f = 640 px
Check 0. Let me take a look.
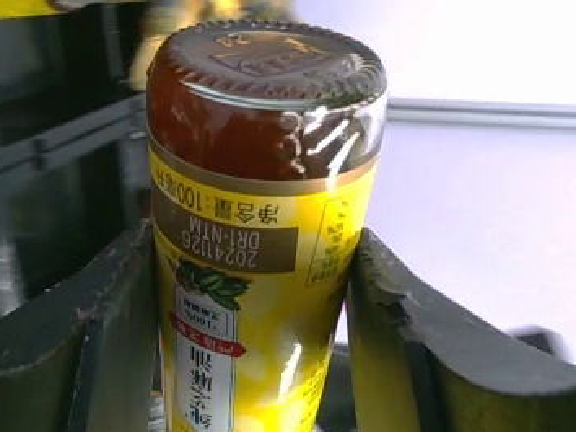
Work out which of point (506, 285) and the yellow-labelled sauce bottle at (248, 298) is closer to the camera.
the yellow-labelled sauce bottle at (248, 298)
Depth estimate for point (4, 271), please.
30 centimeters
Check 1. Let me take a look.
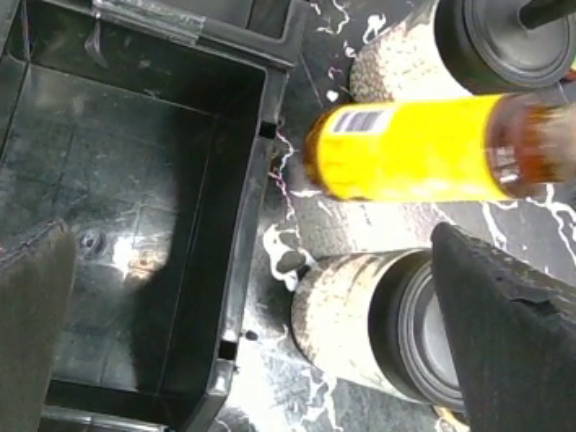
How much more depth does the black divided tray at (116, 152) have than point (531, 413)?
21 centimeters
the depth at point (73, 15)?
24 centimeters
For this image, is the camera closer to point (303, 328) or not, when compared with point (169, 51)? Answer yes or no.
no
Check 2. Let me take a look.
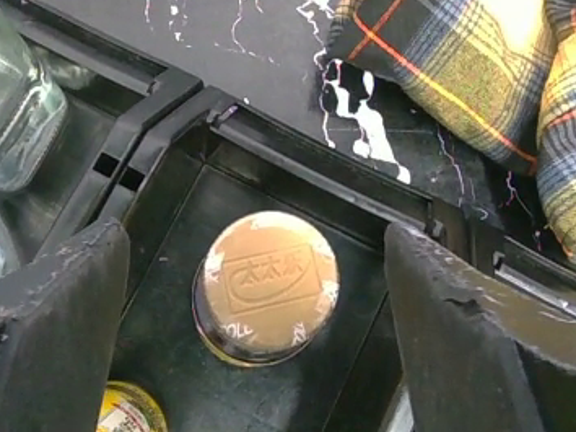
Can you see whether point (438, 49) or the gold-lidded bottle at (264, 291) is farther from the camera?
point (438, 49)
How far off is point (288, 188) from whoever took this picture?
26 centimeters
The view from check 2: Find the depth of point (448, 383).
11 centimeters
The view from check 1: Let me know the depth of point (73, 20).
24 centimeters
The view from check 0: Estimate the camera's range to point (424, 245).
93 centimeters
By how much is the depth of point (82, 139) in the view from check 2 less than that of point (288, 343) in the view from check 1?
5 centimeters
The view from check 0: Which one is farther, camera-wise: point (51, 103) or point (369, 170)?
point (51, 103)
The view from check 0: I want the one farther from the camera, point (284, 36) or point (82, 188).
point (82, 188)
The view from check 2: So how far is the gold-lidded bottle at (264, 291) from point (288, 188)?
14 centimeters
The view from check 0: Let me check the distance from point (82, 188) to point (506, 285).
62 centimeters
